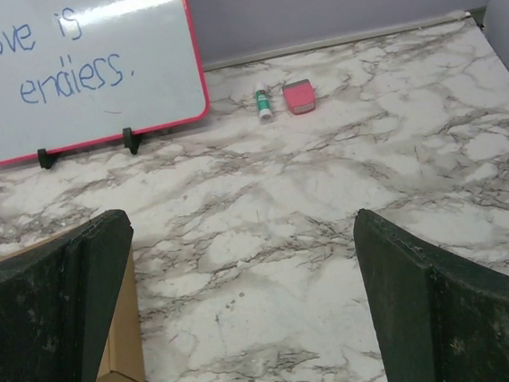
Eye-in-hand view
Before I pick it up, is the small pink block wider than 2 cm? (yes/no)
Yes

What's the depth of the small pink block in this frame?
Approximately 58.3 cm

